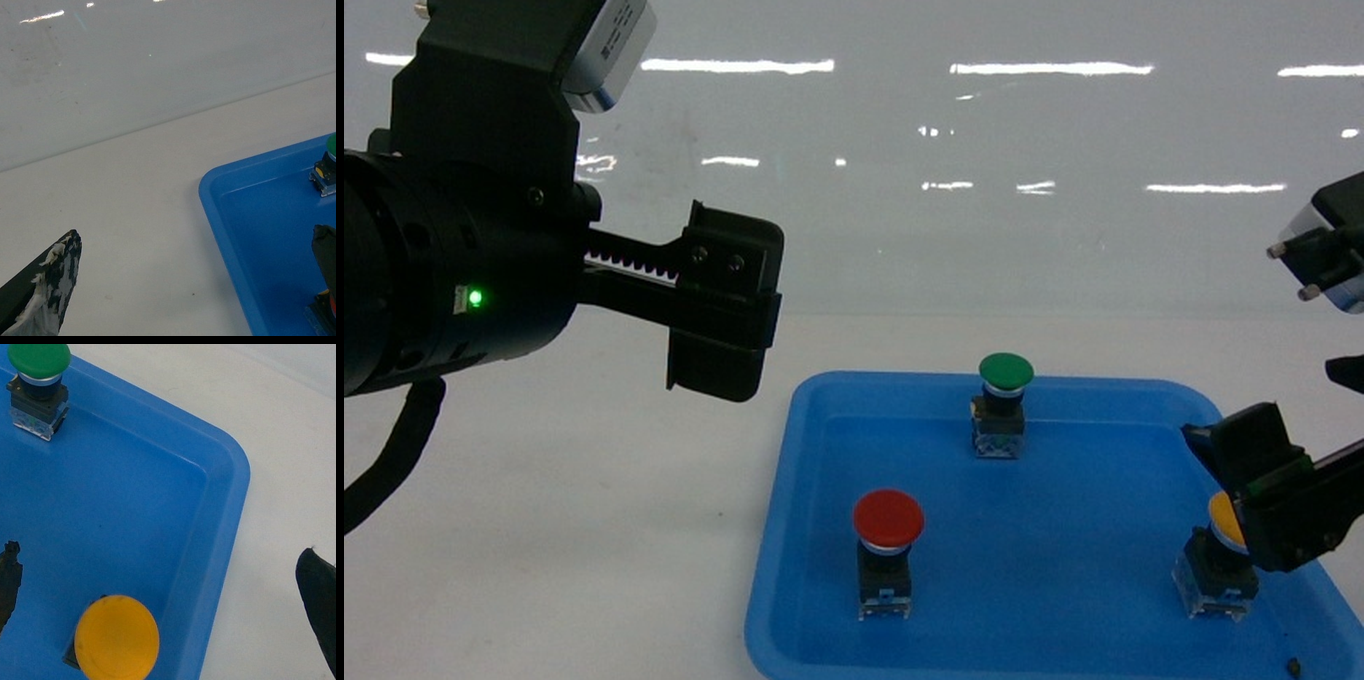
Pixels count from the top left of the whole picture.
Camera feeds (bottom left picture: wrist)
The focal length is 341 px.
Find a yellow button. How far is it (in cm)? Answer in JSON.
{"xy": [116, 638], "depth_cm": 15.0}
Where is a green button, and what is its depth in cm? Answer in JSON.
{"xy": [39, 354], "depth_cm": 20.6}
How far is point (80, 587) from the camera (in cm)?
22.6
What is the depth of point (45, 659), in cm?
20.1
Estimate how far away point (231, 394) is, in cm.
34.9
